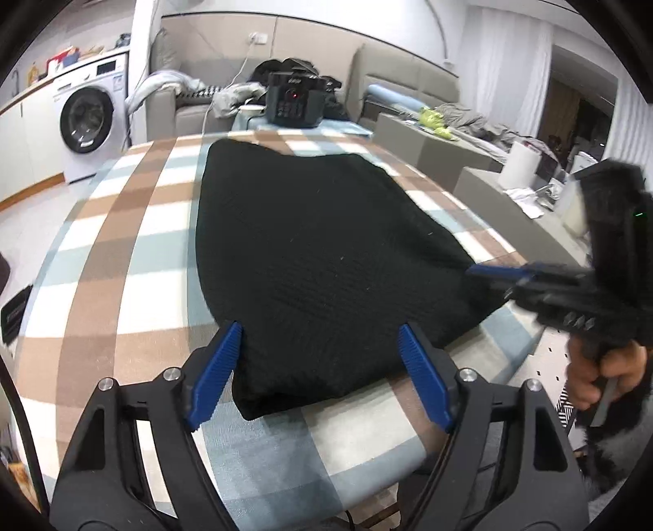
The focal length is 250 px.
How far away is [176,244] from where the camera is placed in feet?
0.842

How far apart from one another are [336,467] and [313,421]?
3.9cm

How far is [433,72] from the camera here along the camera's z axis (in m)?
2.743

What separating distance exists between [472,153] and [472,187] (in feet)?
1.966

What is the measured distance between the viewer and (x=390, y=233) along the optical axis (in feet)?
0.903

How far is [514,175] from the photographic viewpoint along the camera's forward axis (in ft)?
1.601

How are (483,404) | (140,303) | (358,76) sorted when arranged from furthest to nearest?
(358,76) > (140,303) > (483,404)

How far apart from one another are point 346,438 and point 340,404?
0.027 meters

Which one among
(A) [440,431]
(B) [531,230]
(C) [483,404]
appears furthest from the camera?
(B) [531,230]

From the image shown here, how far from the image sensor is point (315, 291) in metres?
0.205

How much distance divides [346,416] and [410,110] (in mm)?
2802

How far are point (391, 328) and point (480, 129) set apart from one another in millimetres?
3139

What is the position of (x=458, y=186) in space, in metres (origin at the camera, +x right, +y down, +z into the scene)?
(0.374, -0.191, 0.589)

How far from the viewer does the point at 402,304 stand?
20.6cm

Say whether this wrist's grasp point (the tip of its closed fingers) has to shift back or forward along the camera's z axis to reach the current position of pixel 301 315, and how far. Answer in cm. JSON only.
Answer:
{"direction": "forward", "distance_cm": 5.4}

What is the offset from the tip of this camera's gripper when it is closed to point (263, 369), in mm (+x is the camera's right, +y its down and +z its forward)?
(-33, 31, 5)

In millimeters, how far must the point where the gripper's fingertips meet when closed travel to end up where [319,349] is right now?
45

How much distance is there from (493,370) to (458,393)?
0.190 m

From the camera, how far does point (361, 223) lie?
0.922ft

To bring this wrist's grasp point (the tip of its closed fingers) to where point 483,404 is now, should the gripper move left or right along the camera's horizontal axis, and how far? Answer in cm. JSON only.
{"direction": "right", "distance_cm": 5.0}

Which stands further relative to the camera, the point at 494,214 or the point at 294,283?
the point at 494,214

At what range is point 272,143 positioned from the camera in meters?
0.569

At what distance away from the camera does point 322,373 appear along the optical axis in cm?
14.9

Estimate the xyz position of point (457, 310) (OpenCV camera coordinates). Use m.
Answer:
(0.128, 0.049, 0.205)

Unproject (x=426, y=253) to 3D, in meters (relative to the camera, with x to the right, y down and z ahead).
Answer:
(0.116, -0.005, 0.255)

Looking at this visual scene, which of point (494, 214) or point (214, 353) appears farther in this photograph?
point (494, 214)

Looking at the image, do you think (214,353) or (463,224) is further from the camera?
(463,224)
